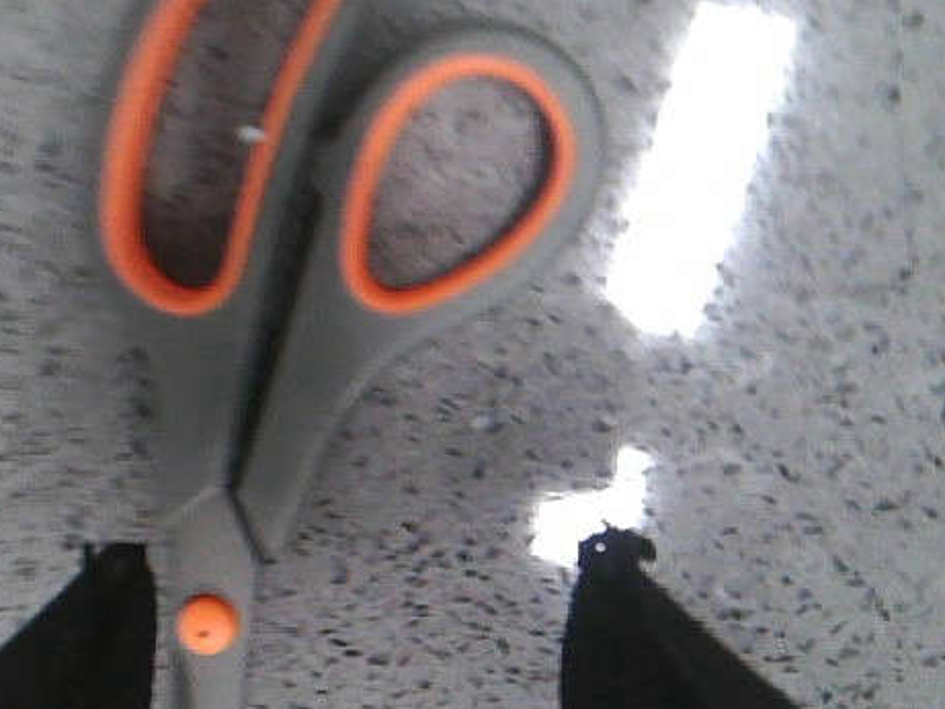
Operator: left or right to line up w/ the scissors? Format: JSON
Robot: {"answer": "left"}
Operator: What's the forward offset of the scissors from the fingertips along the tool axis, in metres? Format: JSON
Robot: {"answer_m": 0.055}
